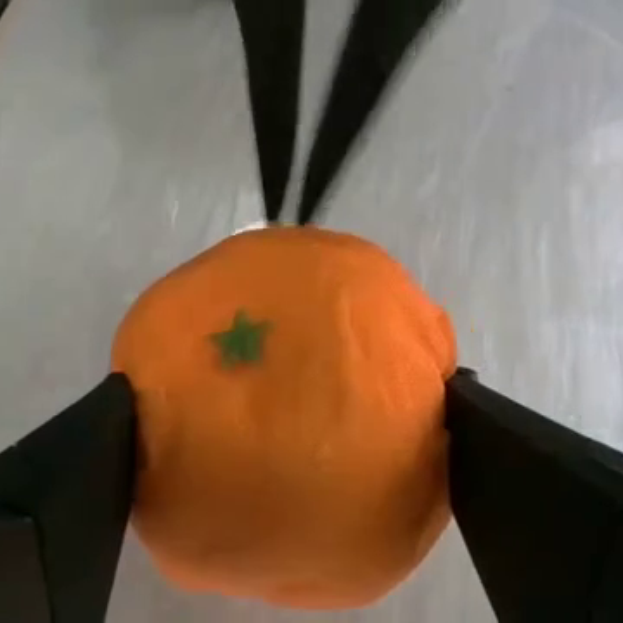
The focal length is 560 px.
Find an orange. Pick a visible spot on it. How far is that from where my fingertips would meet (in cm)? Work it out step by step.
Where the fingertips would meet: at (300, 402), depth ≈ 10.9 cm
Orange: at (284, 424), depth ≈ 8.6 cm
Ahead = object depth − fingertip depth = 8.6 − 10.9 = -2.3 cm
Right of the fingertips ≈ -0.5 cm
Down from the fingertips ≈ -0.1 cm
Total distance = √(ahead² + right² + down²) = √((-2.3)² + (-0.5)² + (-0.1)²) = 2.4 cm
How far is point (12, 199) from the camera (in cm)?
18.1
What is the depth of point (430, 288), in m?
0.174
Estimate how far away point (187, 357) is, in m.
0.093
